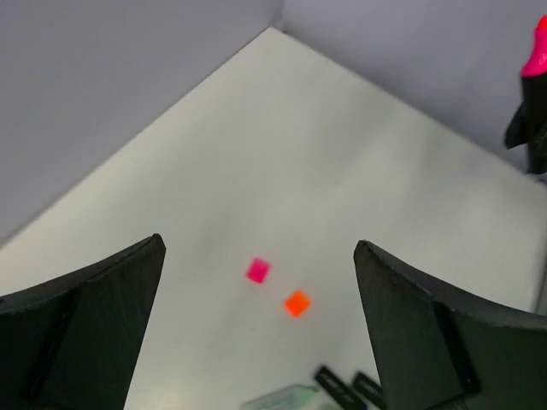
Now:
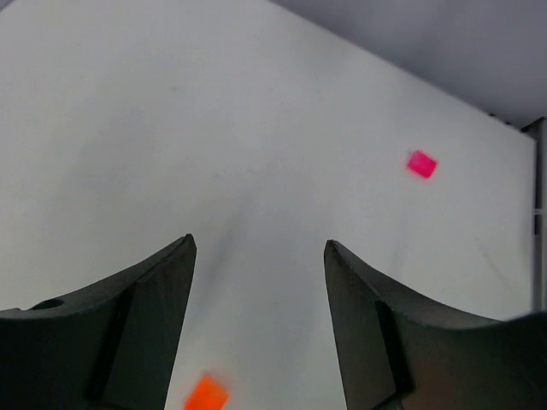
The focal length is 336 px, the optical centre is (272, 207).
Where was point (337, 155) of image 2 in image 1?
[395, 182]
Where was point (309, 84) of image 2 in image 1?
[382, 134]
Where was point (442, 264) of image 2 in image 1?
[462, 265]
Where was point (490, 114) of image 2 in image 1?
[525, 172]
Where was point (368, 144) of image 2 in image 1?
[419, 178]
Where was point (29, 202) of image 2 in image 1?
[213, 180]
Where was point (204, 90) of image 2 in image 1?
[314, 131]
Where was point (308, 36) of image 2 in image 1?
[385, 103]
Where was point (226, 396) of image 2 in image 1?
[308, 303]
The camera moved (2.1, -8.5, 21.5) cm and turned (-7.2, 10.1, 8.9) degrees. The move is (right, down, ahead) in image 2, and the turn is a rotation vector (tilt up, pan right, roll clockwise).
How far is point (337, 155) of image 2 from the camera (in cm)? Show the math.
Same point in image 1: (395, 182)
Lens distortion: small
Corrected for the turn = (395, 182) rotated by (7.2, -10.1, -8.9) degrees = (325, 127)
Shift in y = 127 - 155 = -28 px
Pixels from centre = 127 - 207 = -80 px
Depth = (focal length × move down - pixels from centre × move ahead) / shift = (336 × (-8.5) - (-80) × 21.5) / (-28) = (-2856 - (-1720)) / (-28) = -1136 / (-28) = 40.6 cm
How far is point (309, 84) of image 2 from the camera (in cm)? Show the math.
Same point in image 1: (382, 134)
Lens distortion: small
Corrected for the turn = (382, 134) rotated by (7.2, -10.1, -8.9) degrees = (307, 80)
Shift in y = 80 - 84 = -4 px, too small to triangulate
Depth ≈ 43.9 cm
